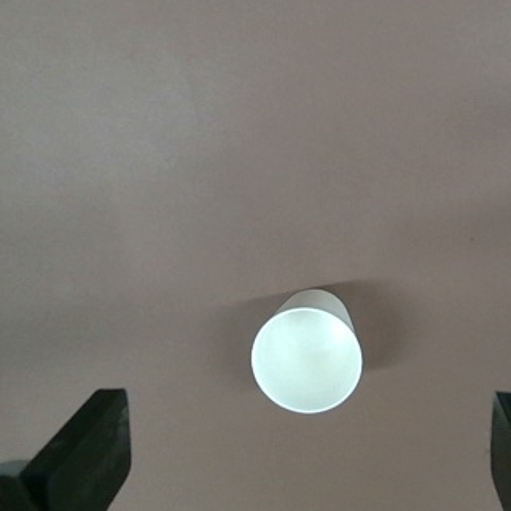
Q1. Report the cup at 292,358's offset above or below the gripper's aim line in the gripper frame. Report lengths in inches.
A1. 3.8 inches down

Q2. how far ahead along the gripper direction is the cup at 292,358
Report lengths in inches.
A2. approximately 12.3 inches

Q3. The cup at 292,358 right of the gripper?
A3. no

